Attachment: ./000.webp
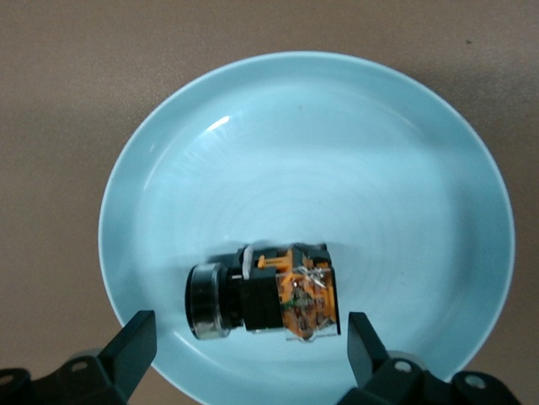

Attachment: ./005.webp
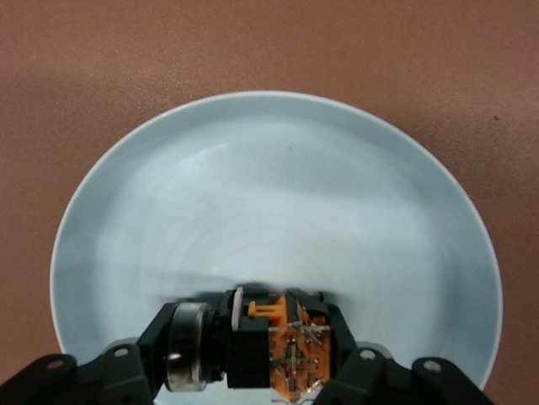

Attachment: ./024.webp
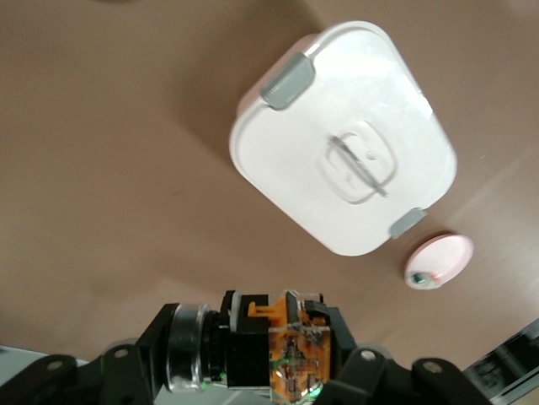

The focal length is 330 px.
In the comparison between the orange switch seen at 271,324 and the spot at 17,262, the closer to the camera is the orange switch seen at 271,324.
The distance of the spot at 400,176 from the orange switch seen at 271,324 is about 412 mm.
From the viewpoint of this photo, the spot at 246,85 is 512 mm away.
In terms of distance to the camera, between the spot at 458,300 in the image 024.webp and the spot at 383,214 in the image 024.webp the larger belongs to the spot at 458,300 in the image 024.webp.
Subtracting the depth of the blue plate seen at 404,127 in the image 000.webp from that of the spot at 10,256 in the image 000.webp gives 43 mm.
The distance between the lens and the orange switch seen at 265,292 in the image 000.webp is 140 mm.
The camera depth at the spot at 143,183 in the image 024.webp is 562 mm.
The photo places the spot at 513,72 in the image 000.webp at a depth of 138 mm.
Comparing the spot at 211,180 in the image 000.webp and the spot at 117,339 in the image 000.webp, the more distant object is the spot at 211,180 in the image 000.webp.
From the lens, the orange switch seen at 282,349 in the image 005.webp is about 125 mm away.
